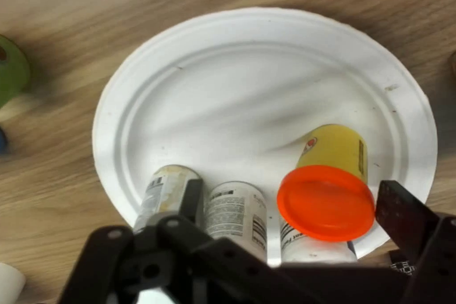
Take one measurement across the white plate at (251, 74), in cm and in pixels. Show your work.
Physical size ≈ 20.5 cm
Edge pixels: (108, 196), (404, 67)
Size in pixels = √((404 - 108)² + (196 - 67)²) = 323 px
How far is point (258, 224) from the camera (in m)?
0.21
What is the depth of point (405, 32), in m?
0.17
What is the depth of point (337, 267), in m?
0.10
